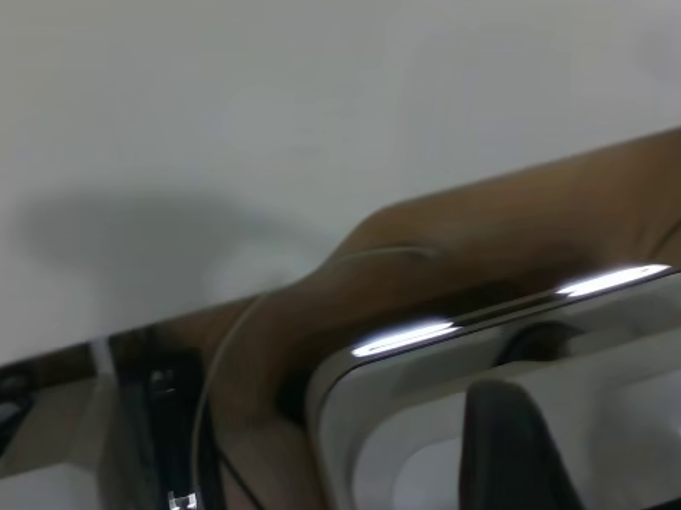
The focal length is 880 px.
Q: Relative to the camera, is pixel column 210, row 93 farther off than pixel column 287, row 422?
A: No
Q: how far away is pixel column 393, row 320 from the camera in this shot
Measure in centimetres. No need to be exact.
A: 134
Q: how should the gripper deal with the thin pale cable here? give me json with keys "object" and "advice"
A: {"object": "thin pale cable", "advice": "move slowly around it, don't snag or tug it, and if it must be moved, grip it lightly"}
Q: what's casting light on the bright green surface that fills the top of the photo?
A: that surface is grey, not green
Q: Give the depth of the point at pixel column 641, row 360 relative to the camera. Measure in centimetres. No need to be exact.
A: 81
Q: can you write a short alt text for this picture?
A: a blurry, tilted view of a plain grey surface above a brown area, with pale rounded shapes below.
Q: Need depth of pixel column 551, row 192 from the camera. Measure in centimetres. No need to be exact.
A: 137
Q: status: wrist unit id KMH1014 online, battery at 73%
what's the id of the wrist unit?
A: KMH1014
